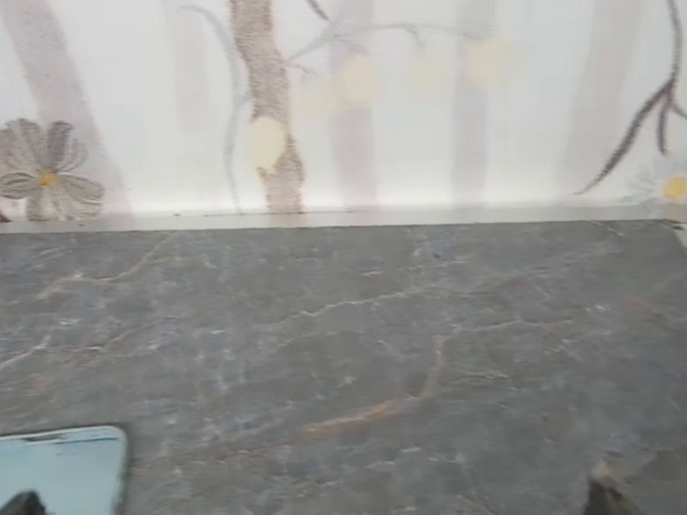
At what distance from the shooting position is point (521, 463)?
344 millimetres

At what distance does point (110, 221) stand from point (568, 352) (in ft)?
1.268

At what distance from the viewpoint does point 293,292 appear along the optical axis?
0.441m

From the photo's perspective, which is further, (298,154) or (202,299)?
(298,154)

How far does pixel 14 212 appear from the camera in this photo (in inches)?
21.49

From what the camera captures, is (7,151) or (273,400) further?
(7,151)

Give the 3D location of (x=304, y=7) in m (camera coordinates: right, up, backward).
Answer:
(-0.030, 0.178, -0.430)

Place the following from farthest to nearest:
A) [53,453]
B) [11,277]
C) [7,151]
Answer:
[7,151] → [11,277] → [53,453]

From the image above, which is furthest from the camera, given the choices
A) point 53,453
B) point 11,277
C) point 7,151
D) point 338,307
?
point 7,151

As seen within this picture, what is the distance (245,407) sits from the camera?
1.228 feet

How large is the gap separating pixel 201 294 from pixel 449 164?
0.754 feet

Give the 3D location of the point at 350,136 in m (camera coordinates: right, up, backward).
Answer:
(0.005, 0.098, -0.494)

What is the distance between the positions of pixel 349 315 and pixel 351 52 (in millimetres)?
189

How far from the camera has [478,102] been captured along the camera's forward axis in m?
0.475

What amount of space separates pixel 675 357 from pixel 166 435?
31.4cm

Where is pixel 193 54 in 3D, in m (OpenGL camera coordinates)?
(-0.120, 0.153, -0.453)

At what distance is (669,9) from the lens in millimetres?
429

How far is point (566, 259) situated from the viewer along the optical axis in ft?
1.484

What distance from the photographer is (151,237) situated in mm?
492

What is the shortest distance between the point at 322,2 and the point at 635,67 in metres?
0.243

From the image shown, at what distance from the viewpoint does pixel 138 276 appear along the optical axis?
1.511ft

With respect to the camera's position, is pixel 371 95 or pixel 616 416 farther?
pixel 371 95

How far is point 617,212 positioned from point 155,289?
378mm
